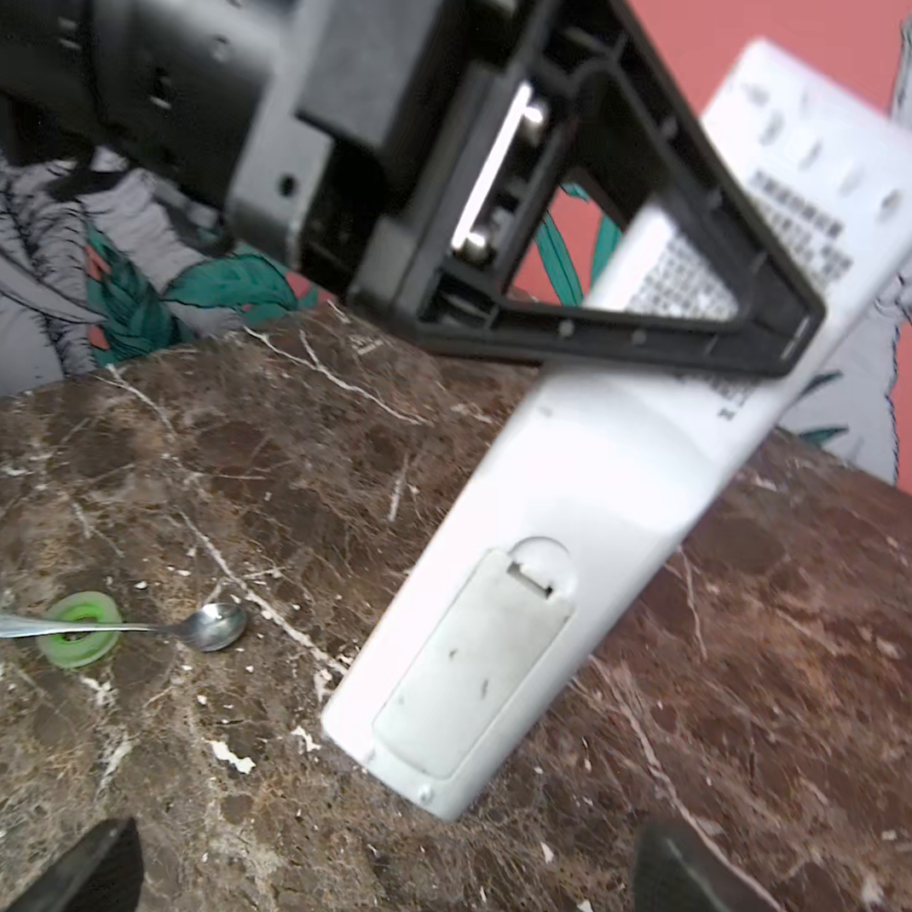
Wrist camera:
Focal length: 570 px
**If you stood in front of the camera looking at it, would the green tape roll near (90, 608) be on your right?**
yes

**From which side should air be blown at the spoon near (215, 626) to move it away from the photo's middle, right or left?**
right

